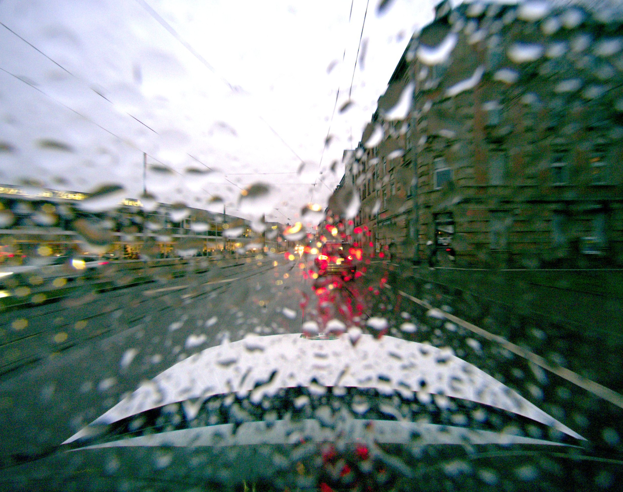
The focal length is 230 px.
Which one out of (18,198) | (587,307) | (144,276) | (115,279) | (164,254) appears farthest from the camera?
(164,254)

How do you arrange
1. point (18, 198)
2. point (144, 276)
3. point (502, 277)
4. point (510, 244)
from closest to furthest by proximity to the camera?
point (502, 277) < point (144, 276) < point (510, 244) < point (18, 198)

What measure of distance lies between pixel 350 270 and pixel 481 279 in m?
5.30

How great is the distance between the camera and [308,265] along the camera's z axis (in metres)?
9.63

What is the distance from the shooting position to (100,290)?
8104 mm

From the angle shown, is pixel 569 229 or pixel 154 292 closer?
pixel 154 292

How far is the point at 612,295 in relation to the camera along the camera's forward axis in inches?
246

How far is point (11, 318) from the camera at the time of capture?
5.18 meters

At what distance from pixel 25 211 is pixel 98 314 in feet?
85.9

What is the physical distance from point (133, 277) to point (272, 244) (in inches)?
2680

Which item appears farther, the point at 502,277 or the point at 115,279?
the point at 115,279

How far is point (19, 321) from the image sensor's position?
4999 mm

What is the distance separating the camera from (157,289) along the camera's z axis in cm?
851

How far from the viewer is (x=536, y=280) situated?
28.5 ft

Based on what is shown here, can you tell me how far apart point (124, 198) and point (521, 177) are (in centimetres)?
3569

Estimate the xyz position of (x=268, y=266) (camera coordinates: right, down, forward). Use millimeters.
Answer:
(-3650, 1665, 17790)

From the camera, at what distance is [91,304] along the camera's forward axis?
20.4ft

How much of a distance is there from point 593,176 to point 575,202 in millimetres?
2223

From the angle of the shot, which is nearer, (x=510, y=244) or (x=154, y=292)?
(x=154, y=292)

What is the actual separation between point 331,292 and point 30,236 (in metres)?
30.0

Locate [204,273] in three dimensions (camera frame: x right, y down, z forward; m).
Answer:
(-6.59, 1.67, 13.75)

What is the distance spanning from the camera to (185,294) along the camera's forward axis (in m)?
7.24

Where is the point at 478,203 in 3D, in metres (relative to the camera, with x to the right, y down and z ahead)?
(9.83, -2.47, 14.12)
